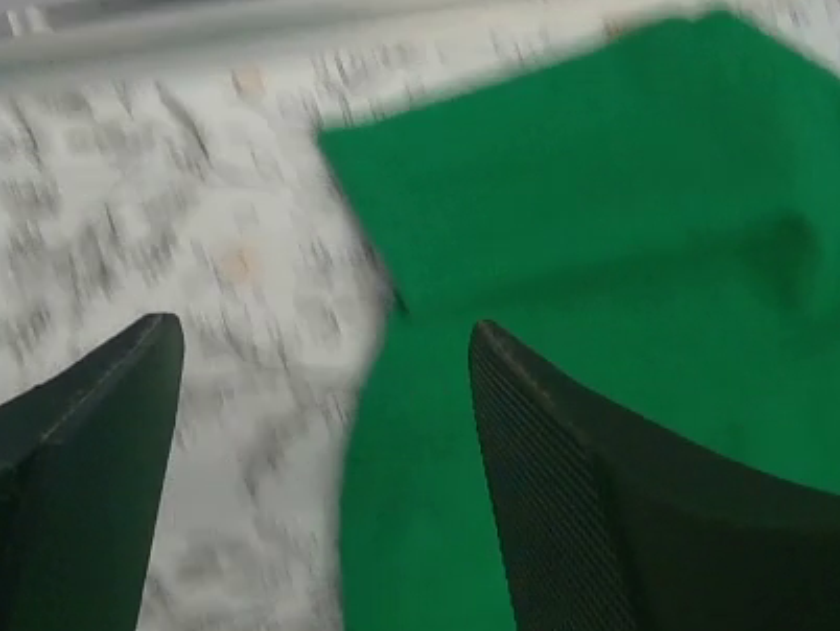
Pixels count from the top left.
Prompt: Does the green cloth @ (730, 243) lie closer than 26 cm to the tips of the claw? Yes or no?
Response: Yes.

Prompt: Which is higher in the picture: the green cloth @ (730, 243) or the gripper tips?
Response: The green cloth @ (730, 243).

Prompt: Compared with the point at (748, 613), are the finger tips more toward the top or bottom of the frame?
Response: Top.

